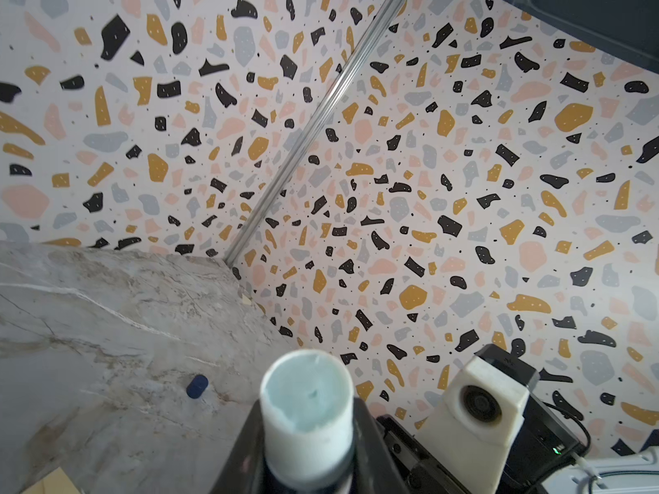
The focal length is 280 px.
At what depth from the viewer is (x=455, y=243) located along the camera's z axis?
684mm

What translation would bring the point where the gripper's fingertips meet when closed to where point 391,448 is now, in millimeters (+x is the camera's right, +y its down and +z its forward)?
(50, 78, 100)

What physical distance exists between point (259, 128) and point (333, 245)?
34.0 centimetres

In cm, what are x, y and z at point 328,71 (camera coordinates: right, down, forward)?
(-0.5, -42.8, 74.9)

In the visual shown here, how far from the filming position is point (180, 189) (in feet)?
2.030

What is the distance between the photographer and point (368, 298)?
0.735 metres

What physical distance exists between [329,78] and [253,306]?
0.612m

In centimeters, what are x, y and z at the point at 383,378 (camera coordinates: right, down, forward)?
(13.4, 31.4, 69.6)

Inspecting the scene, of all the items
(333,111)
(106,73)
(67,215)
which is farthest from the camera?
(333,111)

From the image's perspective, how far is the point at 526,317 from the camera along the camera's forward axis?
2.035 feet

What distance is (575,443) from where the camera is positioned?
0.198 m

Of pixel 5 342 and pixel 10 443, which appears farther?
pixel 5 342

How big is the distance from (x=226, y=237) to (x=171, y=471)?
1.948 ft

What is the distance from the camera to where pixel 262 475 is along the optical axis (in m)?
0.068

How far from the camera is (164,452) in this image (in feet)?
1.088

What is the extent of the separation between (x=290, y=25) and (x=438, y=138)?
0.414 meters

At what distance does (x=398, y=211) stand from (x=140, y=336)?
2.025 ft

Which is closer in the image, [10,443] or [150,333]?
[10,443]

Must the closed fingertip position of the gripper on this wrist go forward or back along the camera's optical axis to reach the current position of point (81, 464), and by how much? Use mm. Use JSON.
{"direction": "forward", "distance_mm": 179}

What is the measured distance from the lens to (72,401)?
0.308 metres

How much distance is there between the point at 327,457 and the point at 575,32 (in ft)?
3.077

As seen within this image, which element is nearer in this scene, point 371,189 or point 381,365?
point 381,365

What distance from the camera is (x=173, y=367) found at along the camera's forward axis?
43.6 cm

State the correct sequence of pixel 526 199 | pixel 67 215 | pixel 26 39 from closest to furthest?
pixel 26 39 < pixel 67 215 < pixel 526 199

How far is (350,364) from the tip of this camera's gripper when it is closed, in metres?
0.684

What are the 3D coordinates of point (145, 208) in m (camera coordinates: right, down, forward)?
(-0.402, -0.078, 0.583)

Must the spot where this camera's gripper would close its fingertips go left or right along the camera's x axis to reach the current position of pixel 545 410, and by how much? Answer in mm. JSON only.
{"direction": "right", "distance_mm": 162}
